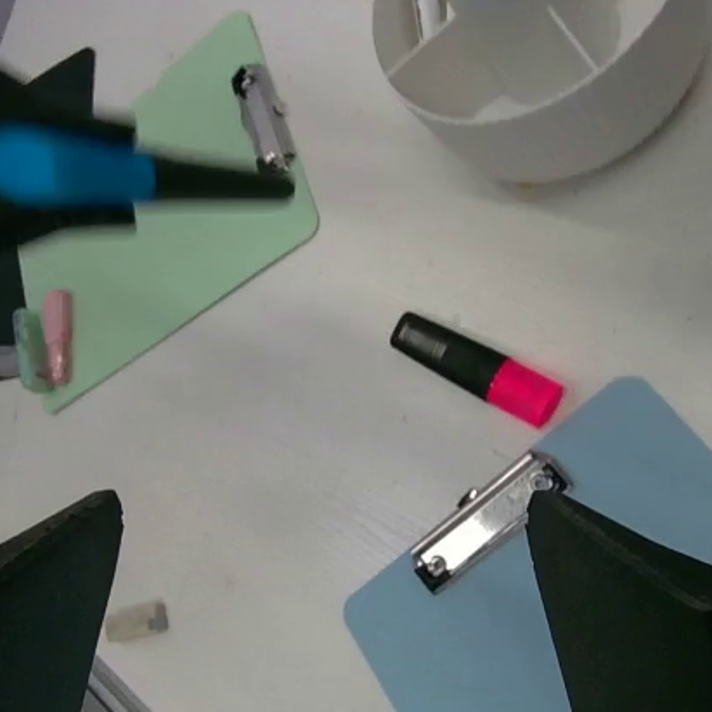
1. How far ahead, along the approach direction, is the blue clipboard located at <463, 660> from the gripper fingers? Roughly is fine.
To be level with the blue clipboard, the gripper must still advance 0.06 meters.
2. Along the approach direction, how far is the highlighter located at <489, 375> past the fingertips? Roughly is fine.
Only counting the approach direction, the highlighter located at <489, 375> is forward of the fingertip plane by 0.17 meters.
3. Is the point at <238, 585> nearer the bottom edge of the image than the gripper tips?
Yes.
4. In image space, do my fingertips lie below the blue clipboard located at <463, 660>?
No.
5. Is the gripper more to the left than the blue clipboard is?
yes
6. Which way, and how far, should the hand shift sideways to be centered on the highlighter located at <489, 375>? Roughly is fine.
Measured sideways from the fingers, the position of the highlighter located at <489, 375> is 0.09 meters to the right.
